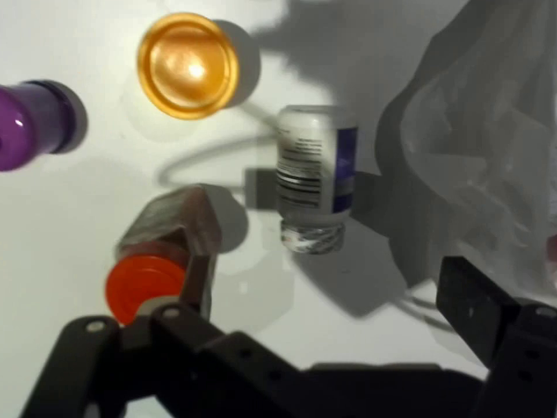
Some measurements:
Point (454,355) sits 34.6 cm from the camera.
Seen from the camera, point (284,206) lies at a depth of 25.7 cm.
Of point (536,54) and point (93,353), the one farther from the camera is point (536,54).
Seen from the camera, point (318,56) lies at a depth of 26.4 cm.
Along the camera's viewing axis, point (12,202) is 28.9 cm out.
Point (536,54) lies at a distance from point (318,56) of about 12.9 cm.
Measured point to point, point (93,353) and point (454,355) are 32.0 cm apart.
